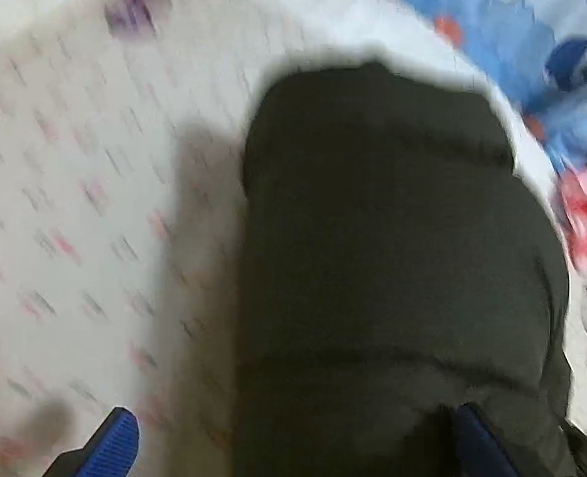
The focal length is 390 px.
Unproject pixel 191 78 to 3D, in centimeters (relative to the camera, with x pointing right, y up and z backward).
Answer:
(-8.8, 14.2, -31.1)

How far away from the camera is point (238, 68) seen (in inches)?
14.16

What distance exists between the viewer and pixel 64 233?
182 mm

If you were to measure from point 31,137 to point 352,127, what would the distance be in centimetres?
18.8

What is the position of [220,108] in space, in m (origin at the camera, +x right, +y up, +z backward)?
(-0.060, 0.110, -0.308)

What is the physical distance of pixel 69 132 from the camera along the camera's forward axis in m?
0.214

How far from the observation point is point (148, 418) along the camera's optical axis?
0.510ft

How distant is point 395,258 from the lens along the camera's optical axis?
0.413 ft

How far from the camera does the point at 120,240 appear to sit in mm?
201

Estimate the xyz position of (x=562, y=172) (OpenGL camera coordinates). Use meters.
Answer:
(0.672, 0.196, -0.798)

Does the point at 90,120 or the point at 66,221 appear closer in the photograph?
the point at 66,221

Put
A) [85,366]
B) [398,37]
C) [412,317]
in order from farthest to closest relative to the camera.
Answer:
[398,37], [85,366], [412,317]

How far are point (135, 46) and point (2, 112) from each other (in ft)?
0.487

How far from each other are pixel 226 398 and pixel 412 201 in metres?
0.131

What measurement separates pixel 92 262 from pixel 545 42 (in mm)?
1119

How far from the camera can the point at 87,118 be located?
228mm

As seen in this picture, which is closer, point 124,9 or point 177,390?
point 177,390

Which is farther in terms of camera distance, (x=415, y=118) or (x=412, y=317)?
(x=415, y=118)

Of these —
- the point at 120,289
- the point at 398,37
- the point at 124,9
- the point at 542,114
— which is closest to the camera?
the point at 120,289

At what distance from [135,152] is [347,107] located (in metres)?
0.146

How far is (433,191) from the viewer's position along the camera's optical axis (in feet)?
0.468

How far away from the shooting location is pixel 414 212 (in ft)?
0.447
